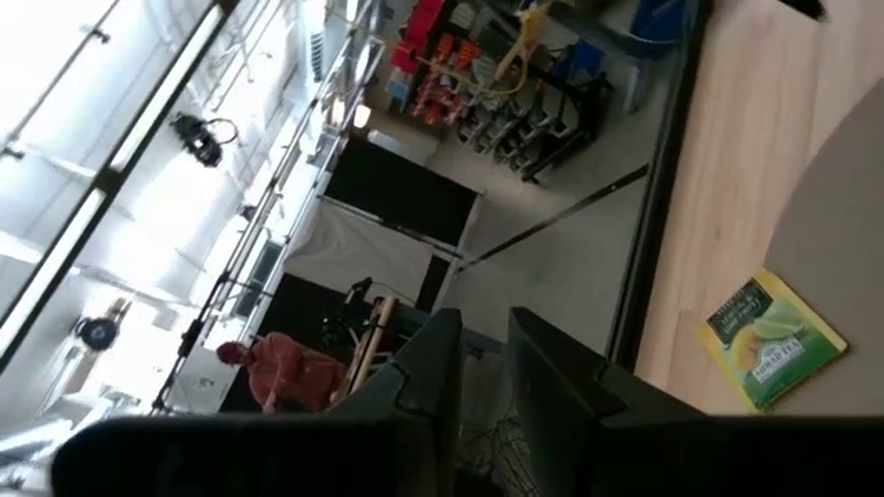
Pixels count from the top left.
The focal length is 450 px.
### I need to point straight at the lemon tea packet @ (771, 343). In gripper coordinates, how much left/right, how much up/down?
18.7 centimetres right, 8.8 centimetres down

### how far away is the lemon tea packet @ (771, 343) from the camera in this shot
around 26.8 centimetres

